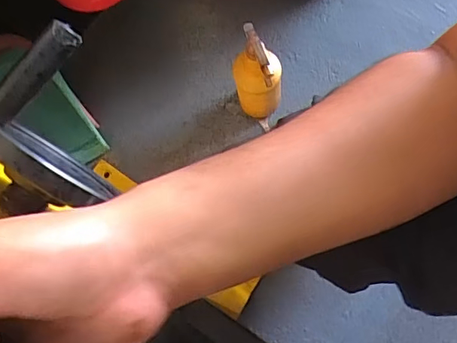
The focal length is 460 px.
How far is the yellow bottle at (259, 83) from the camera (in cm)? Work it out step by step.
Edges: (252, 23), (252, 117)
Real size: about 16.9 cm
Size in the image = 117 - 23 = 94 px
Distance = focal length * real size / size in the image = 460 * 16.9 / 94 = 82.7 cm
